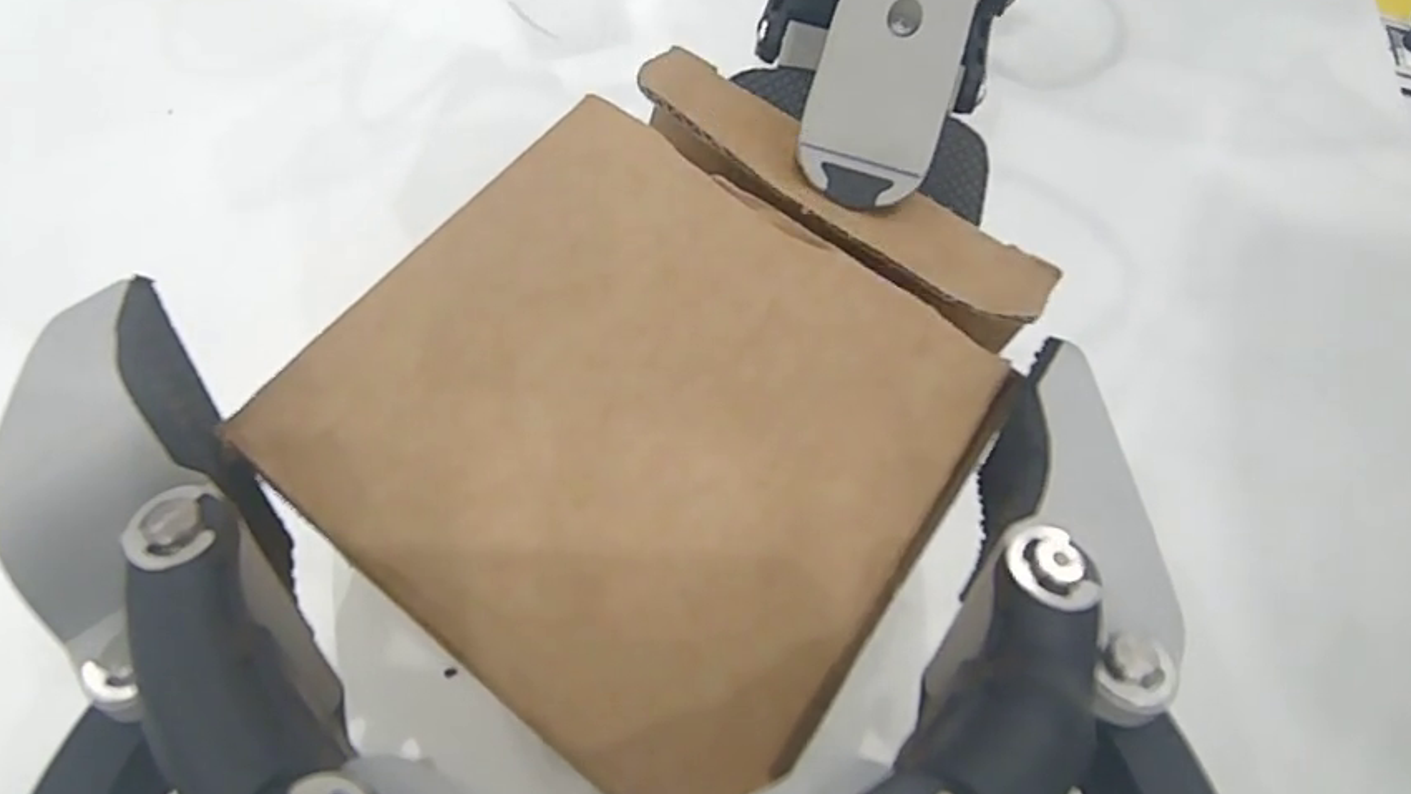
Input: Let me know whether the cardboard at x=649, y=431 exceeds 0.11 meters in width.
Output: No
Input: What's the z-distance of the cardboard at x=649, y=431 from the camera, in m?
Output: 0.105 meters
